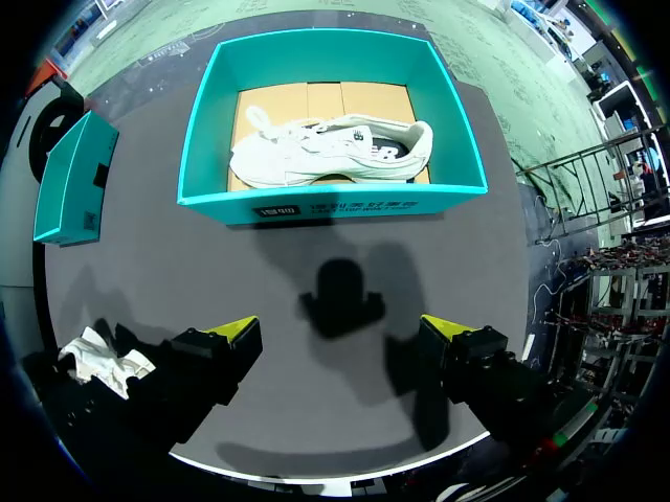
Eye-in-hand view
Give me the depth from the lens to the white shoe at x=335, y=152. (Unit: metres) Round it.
0.25 metres.
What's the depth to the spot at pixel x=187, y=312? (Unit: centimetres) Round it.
31 centimetres.
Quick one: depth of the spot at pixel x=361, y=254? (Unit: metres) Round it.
0.35 metres.
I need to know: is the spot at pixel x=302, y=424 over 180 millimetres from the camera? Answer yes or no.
Yes.
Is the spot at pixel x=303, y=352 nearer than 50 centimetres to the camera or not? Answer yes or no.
Yes.
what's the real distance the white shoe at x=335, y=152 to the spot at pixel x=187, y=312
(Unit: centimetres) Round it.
36 centimetres.
